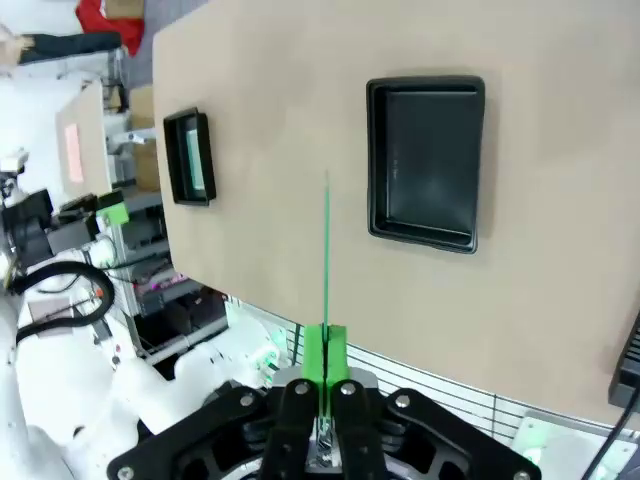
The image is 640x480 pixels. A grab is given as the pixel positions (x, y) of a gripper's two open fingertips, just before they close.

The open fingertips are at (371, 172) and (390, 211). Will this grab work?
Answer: No

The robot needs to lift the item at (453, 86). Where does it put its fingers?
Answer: [[465, 167], [497, 171]]

